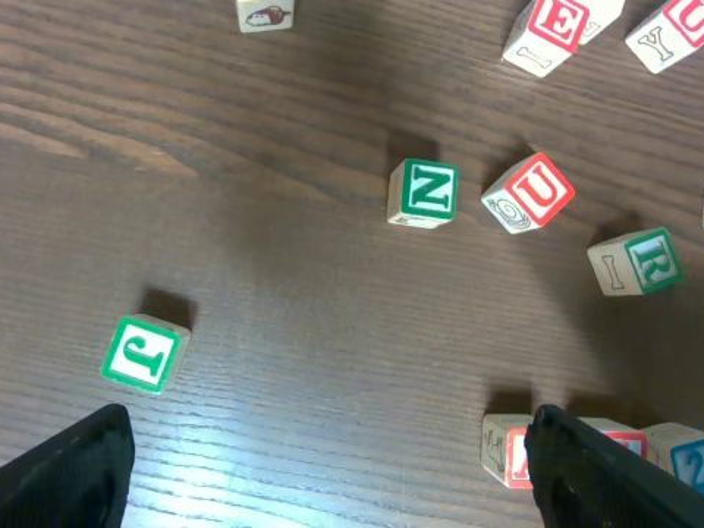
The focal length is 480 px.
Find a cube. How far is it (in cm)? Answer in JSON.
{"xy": [426, 181], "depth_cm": 24.4}
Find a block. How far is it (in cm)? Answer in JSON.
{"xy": [530, 195], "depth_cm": 25.0}
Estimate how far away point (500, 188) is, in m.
0.25
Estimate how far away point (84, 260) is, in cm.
25.2
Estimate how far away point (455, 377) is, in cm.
27.0
